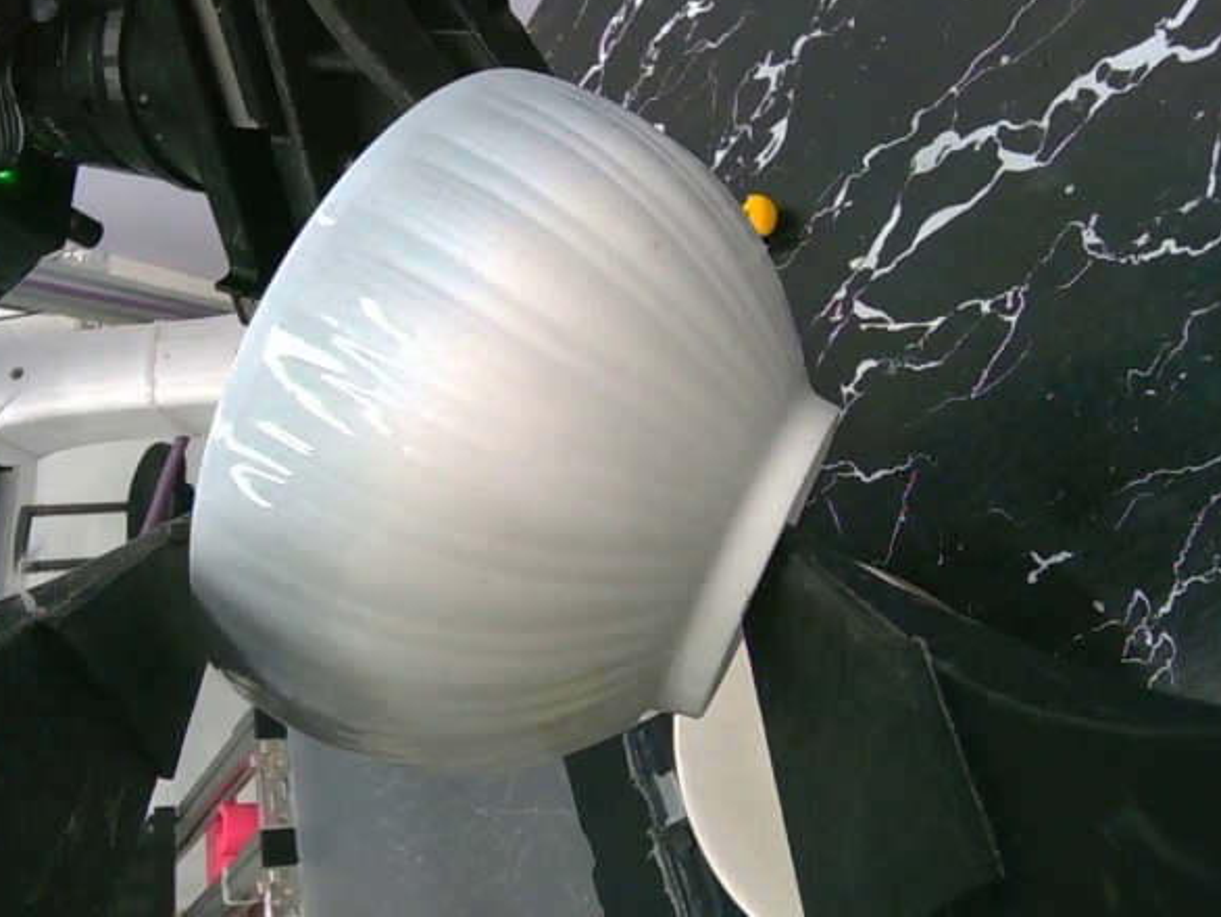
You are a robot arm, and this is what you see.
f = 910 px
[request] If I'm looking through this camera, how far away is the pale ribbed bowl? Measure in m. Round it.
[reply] 0.10 m.
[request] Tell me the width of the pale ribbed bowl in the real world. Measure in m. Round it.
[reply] 0.07 m.
